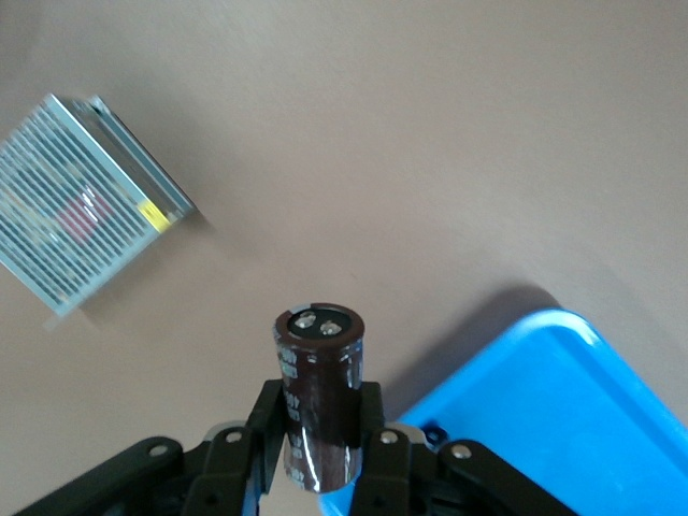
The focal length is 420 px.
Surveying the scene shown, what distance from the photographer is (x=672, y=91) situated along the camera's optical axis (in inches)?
11.13

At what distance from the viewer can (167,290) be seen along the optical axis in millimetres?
321

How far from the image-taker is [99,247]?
27.3 centimetres

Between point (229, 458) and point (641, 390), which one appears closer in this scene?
point (229, 458)

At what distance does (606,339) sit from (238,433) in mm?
323

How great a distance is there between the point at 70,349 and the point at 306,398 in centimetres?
29.3

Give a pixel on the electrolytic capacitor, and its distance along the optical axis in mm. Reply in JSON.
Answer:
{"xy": [319, 361], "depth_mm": 127}

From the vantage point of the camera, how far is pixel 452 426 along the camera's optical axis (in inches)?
13.90

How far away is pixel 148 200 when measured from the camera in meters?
0.263

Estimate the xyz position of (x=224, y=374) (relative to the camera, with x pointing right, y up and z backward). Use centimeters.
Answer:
(-10.1, -9.2, -34.2)

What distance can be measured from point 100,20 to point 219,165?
11.6 centimetres

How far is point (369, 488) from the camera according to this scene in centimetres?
9.0

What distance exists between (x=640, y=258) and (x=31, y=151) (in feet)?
1.410

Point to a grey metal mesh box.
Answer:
(81,210)

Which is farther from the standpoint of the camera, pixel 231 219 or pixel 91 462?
pixel 91 462

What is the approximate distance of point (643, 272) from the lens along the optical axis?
318mm

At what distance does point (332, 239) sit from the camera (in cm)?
31.1

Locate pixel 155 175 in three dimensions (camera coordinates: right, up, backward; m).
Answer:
(-0.135, 0.061, -0.291)

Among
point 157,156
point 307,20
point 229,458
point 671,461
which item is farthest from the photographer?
point 671,461
